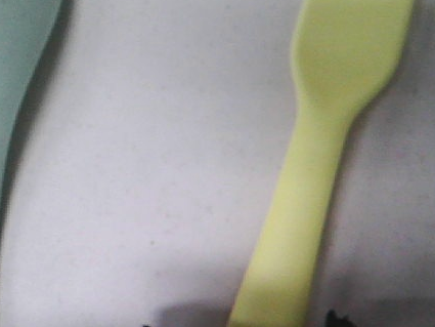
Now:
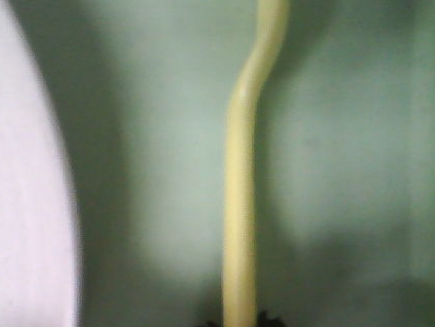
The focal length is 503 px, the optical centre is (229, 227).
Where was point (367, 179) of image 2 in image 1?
out of view
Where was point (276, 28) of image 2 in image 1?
out of view
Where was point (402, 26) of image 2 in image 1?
out of view
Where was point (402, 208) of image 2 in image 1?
out of view
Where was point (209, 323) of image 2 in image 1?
on the gripper
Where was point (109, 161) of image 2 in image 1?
out of view
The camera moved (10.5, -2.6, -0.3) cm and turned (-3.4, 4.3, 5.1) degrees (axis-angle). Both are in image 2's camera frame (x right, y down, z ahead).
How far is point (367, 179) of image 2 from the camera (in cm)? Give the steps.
In image 1: out of view, so can't triangulate
Estimated depth: about 11.8 cm
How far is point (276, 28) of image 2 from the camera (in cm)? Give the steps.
In image 1: out of view, so can't triangulate
Estimated depth: about 11.3 cm
